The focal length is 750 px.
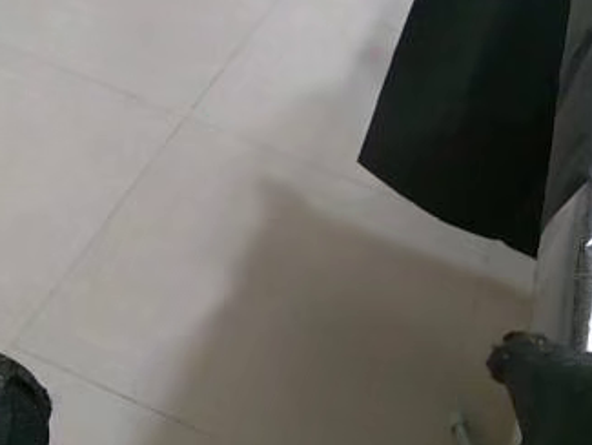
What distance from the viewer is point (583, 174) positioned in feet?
0.80

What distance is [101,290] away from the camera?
0.99 metres

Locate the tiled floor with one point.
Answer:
(6, 179)

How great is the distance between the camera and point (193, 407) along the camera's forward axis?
34.88 inches

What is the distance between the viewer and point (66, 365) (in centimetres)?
88.6
